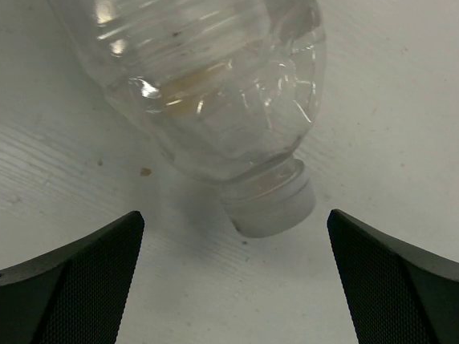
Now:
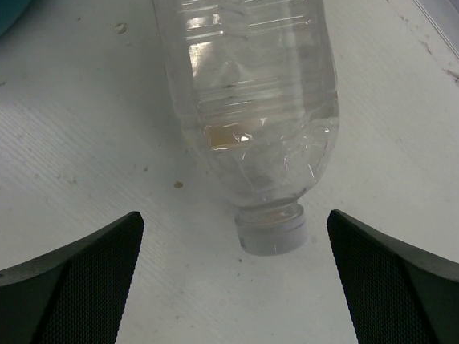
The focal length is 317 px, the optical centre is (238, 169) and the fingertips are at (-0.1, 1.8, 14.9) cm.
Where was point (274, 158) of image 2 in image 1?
[246, 106]
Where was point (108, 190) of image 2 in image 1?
[62, 199]
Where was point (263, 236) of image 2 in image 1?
[261, 211]
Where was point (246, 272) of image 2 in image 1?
[255, 254]
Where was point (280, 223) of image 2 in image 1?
[278, 189]
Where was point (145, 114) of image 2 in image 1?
[80, 96]
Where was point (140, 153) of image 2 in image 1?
[87, 146]
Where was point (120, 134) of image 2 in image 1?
[56, 128]
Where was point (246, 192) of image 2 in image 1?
[223, 161]
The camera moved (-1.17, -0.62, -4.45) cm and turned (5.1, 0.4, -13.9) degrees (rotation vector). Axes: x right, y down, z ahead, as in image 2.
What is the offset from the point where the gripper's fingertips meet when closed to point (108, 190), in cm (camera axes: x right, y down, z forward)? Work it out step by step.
Match in image 1: (62, 199)
Lens distortion: small
Corrected for the turn = (62, 199) rotated by (-5.1, -0.4, 13.9) degrees = (52, 184)
Disparity in x = 52 - 108 = -56 px
Pixels from centre = 52 - 238 = -186 px
Depth = (focal length · move right - pixels from centre · move ahead) / disparity = (317 · (-1.17) - (-186) · (-4.45)) / (-56) = (-370.89 - 827.7) / (-56) = -1198.59 / (-56) = 21.4 cm
Right of the camera = (x - centre x) · depth / focal length = (108 - 238) · 21.4 / 317 = -8.8 cm
Down from the camera = (y - centre y) · depth / focal length = (190 - 169) · 21.4 / 317 = 1.4 cm
From the fingertips = (right, down, depth) - fingertips = (-8.8, 1.4, 21.4) - (-0.1, 1.8, 14.9) = (-8.7, -0.4, 6.5) cm
Between the fingers? no
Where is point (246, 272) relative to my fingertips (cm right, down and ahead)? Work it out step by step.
Match in image 1: (255, 254)
Lens distortion: small
Corrected for the turn = (255, 254) rotated by (-5.1, -0.4, 13.9) degrees = (228, 286)
Disparity in x = 228 - 246 = -18 px
Pixels from centre = 228 - 238 = -10 px
Depth = (focal length · move right - pixels from centre · move ahead) / disparity = (317 · (-1.17) - (-10) · (-4.45)) / (-18) = (-370.89 - 44.5) / (-18) = -415.39 / (-18) = 23.1 cm
Right of the camera = (x - centre x) · depth / focal length = (246 - 238) · 23.1 / 317 = 0.6 cm
Down from the camera = (y - centre y) · depth / focal length = (272 - 169) · 23.1 / 317 = 7.5 cm
From the fingertips = (right, down, depth) - fingertips = (0.6, 7.5, 23.1) - (-0.1, 1.8, 14.9) = (0.7, 5.7, 8.2) cm
Between the fingers? no
